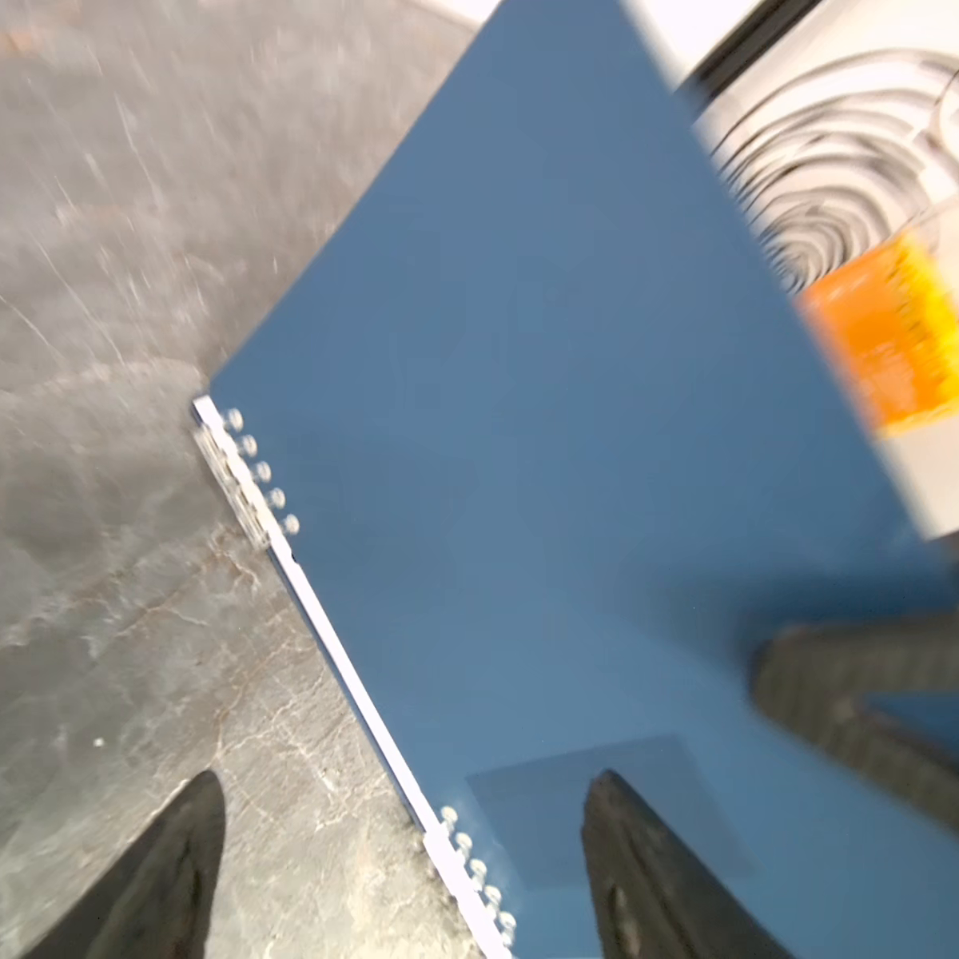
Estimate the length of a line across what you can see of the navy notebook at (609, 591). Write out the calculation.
Physical size ≈ 15.2 cm
Opposite edges: (366, 727), (869, 446)
Size in the image = √((869 − 366)² + (727 − 446)²) = 576 px
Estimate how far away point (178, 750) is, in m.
0.151
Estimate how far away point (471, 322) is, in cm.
12.6
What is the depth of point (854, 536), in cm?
10.0
